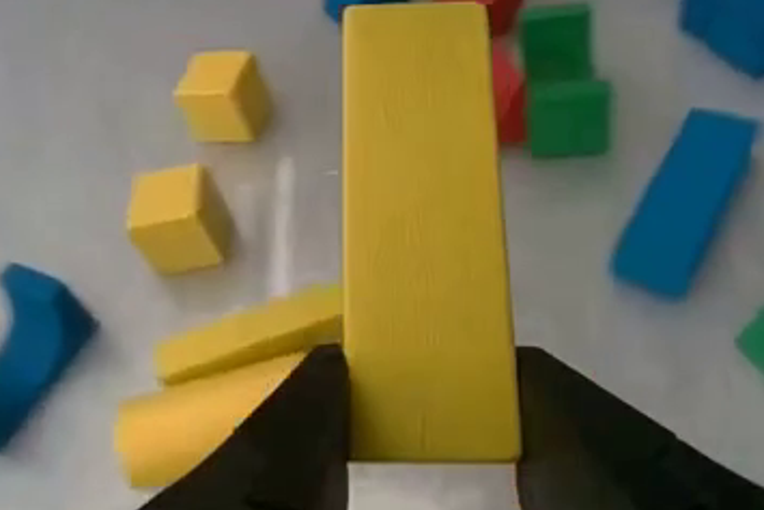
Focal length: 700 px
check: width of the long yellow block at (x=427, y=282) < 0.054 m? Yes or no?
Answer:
Yes
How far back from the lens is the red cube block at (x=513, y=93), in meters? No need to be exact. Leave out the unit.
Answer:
0.27
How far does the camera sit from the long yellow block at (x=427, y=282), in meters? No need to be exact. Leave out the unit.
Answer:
0.10
